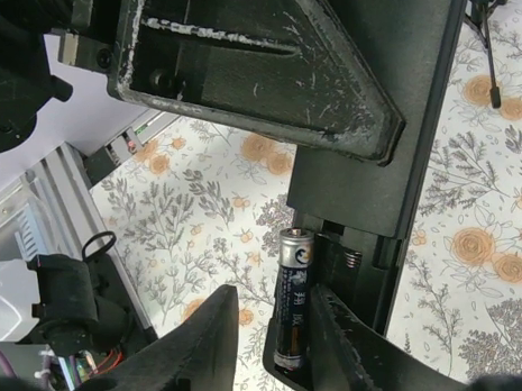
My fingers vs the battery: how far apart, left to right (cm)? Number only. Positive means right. 0.6
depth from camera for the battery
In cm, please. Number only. 14.4
